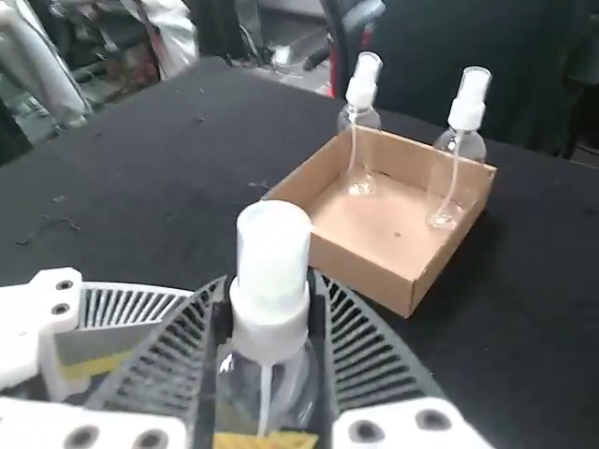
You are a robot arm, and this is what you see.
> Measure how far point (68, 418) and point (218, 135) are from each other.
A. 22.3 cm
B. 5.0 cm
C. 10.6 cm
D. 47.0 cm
D.
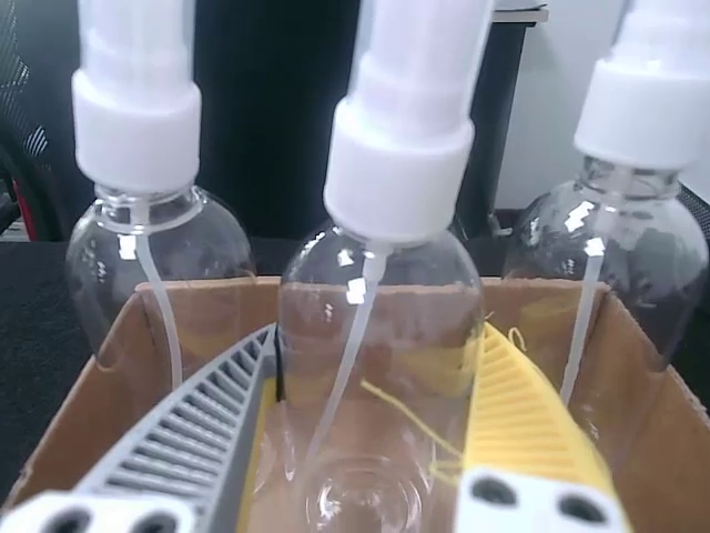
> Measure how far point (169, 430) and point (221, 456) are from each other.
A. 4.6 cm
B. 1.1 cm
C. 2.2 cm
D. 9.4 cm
B.
